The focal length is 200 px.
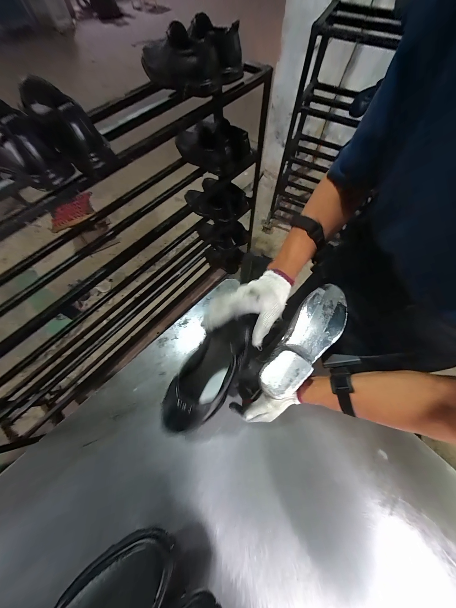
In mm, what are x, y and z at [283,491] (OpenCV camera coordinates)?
(124, 416, 440)

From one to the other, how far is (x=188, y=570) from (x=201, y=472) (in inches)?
5.75

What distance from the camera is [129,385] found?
521 millimetres

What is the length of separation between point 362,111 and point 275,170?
0.763 meters

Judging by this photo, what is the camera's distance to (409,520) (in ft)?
1.351

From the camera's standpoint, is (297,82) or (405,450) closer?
(405,450)

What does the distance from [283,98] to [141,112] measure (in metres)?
1.235

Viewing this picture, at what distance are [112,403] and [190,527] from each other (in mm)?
315

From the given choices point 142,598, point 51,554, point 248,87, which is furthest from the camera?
point 248,87

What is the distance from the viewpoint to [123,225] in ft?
2.175

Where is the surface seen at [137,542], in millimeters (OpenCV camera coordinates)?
(-123, 326, 271)

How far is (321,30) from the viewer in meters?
0.742

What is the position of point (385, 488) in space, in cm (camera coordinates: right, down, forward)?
(34.3, 40.3, 43.3)

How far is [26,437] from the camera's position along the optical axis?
83.6 cm

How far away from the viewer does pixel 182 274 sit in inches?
47.16

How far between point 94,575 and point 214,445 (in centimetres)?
26.1

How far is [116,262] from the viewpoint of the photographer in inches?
24.64

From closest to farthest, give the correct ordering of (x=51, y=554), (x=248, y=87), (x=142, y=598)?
(x=142, y=598) → (x=51, y=554) → (x=248, y=87)

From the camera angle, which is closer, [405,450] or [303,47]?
[405,450]

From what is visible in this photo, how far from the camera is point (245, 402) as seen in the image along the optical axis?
0.457 metres

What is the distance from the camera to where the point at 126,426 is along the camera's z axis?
48.6 cm

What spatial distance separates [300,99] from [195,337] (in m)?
1.207

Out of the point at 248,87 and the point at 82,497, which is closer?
the point at 82,497
